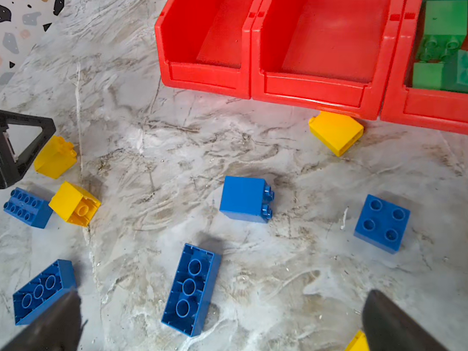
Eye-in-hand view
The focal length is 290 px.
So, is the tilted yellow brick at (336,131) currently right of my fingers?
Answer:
yes
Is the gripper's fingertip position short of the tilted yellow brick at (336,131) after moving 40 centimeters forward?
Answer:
no
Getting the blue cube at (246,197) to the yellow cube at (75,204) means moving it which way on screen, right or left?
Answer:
left
